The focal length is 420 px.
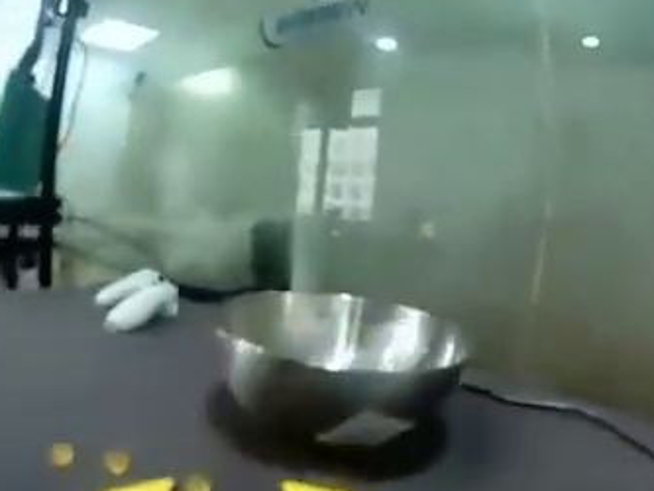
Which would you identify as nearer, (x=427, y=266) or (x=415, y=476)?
(x=415, y=476)

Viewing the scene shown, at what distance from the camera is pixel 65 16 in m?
0.72

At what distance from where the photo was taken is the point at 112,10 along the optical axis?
1.18 m

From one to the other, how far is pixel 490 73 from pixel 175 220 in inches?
29.91

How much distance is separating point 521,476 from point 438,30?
561 mm

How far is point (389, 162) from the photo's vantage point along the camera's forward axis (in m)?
0.61

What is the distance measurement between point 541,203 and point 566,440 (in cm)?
27.9

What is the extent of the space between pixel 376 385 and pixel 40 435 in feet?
0.76

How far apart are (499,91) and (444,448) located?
43.9 centimetres

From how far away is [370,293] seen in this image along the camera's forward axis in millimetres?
642

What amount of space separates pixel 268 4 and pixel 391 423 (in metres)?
0.80

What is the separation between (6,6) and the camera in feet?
7.97

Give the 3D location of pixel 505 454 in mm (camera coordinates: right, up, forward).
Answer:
(162, -166, 294)

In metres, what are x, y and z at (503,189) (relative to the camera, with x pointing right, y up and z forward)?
(0.235, 0.076, 0.505)

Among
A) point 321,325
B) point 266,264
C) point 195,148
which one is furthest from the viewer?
point 195,148

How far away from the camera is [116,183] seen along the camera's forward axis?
1.13m

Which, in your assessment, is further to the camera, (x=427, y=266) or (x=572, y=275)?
(x=427, y=266)

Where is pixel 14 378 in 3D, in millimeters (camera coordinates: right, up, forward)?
(-280, -118, 281)

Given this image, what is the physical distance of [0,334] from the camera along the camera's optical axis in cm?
37.0

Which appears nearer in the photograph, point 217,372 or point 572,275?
point 217,372

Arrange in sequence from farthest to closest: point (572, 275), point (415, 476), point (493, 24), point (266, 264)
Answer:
point (266, 264) > point (493, 24) > point (572, 275) > point (415, 476)

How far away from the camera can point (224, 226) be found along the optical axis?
837 mm

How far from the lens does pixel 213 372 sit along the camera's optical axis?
0.39 metres
